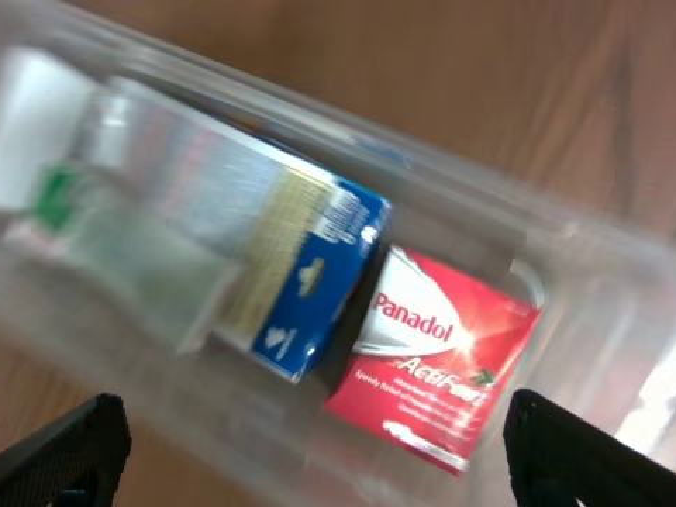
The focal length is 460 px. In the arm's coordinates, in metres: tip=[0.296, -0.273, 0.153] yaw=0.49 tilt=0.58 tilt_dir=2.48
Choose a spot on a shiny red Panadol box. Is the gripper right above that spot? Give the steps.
Shiny red Panadol box: at (447, 330)
Where the gripper would land: (369, 344)
Gap right in the picture ≈ 0.035 m
Gap up in the picture ≈ 0.008 m
Picture right, in the arm's axes = (cos(yaw), sin(yaw)) = (cos(0.49), sin(0.49)) = (0.882, 0.471)
Picture up, in the arm's axes = (-sin(yaw), cos(yaw)) = (-0.471, 0.882)
Move = gap right × picture right + gap up × picture up = 0.035 × (0.882, 0.471) + 0.008 × (-0.471, 0.882) = (0.027, 0.024) m
Goal = tip + move = (0.296, -0.273) + (0.027, 0.024) = (0.323, -0.249) m
Length of the move = √(0.027² + 0.024²) = 0.036 m
Lined up (within 0.02 m)? 0.036 ≥ 0.02, so no
